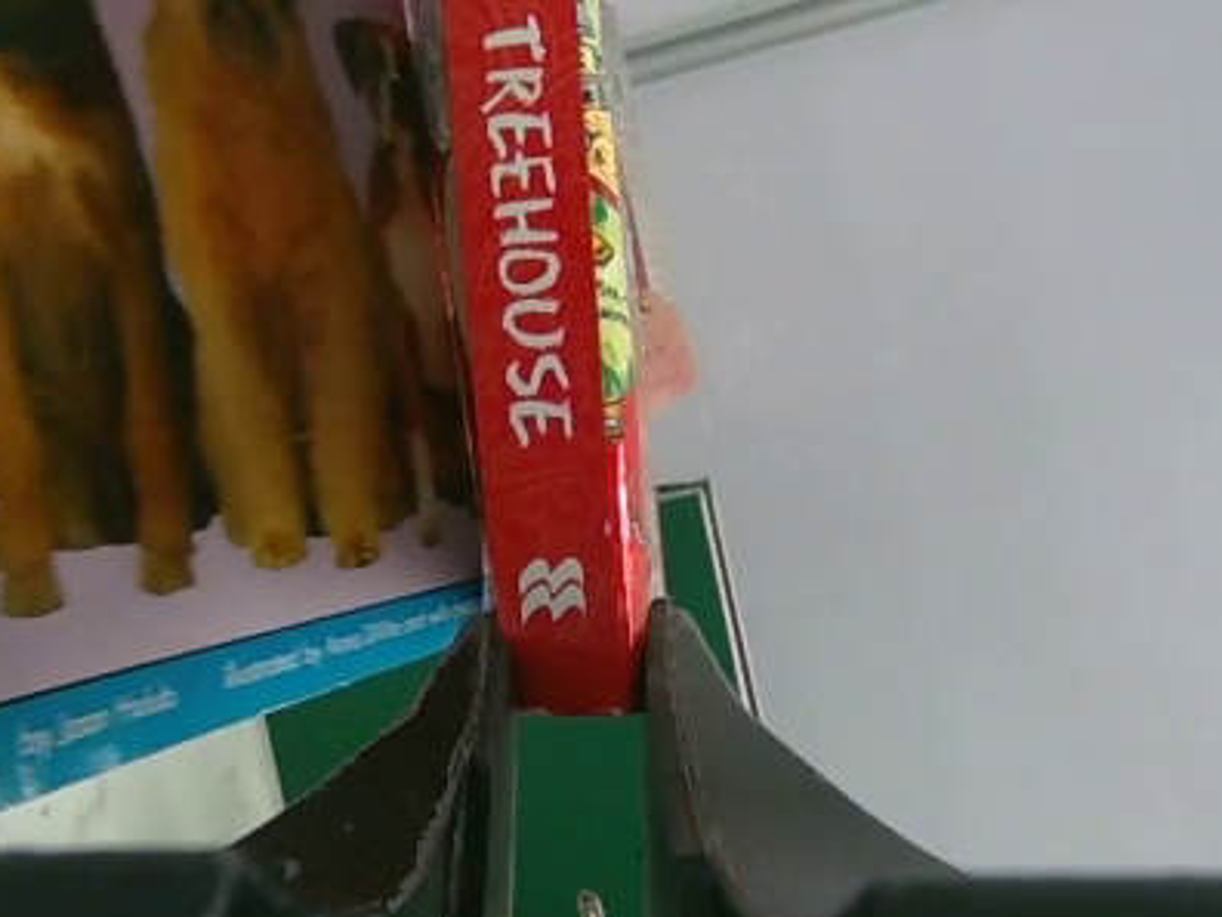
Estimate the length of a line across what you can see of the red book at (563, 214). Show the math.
True size ≈ 2.0 cm
Opposite edges: (451, 229), (625, 206)
Size in the image = √((625 − 451)² + (229 − 206)²) = 176 px
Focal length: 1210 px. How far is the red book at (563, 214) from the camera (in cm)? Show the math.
Distance from the camera = focal length × true size / size in the image = 1210 × 2.0 / 176 = 13.8 cm
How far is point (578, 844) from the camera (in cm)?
73.6
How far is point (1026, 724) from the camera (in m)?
0.859
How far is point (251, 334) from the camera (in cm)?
19.6
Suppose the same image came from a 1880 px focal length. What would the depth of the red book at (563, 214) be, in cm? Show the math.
Distance from the camera = focal length × true size / size in the image = 1880 × 2.0 / 176 = 21.4 cm
